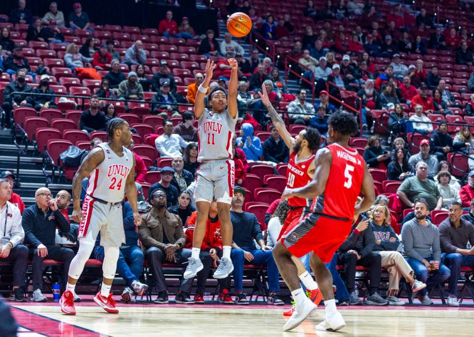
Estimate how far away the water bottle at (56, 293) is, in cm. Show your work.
Endpoints: (56, 282), (56, 301)
Real span: about 24.0 cm
Span in the image = 301 - 282 = 19 px
Focal length: about 680 px
Depth = focal length * real span / span in the image = 680 * 24.0 / 19 = 858.9 cm
